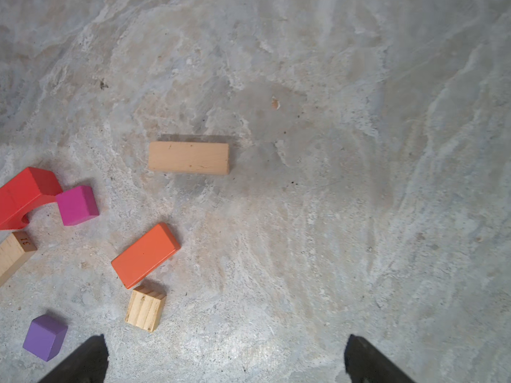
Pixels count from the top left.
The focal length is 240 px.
Centering the tool tip on the small tan cube calls for a sideways translation of 7.1 centimetres to the left.
From the viewpoint of this photo, the small tan cube is 22.6 centimetres away.
The forward distance from the fingertips along the gripper's axis to the orange block is 12.4 centimetres.
Taken left-right from the claw, the orange block is located 7.1 centimetres to the left.
